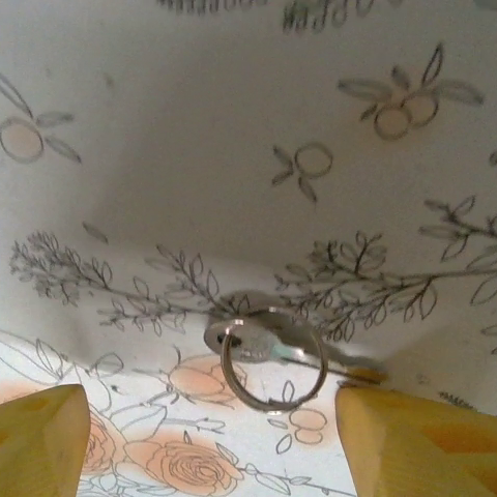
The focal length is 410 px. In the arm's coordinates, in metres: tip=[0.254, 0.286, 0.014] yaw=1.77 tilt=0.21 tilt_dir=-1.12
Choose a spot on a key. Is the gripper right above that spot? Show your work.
Key: pixel (275, 353)
Spot straight below the gripper: (219, 387)
Offset right in the image: about 0.013 m
Offset up in the image: about 0.014 m
Image right, in the arm's axes = (cos(yaw), sin(yaw)) = (cos(1.77), sin(1.77)) = (-0.198, 0.980)
Image up, in the arm's axes = (-sin(yaw), cos(yaw)) = (-0.980, -0.198)
Move = offset right * image right + offset up * image up = 0.013 * (-0.198, 0.980) + 0.014 * (-0.980, -0.198) = (-0.016, 0.010) m
Goal = tip + move = (0.254, 0.286) + (-0.016, 0.010) = (0.238, 0.296) m
Distance to move = sqrt((-0.016)^2 + 0.010^2) = 0.019 m
Lined up (within 0.02 m)? 0.019 < 0.02, so yes
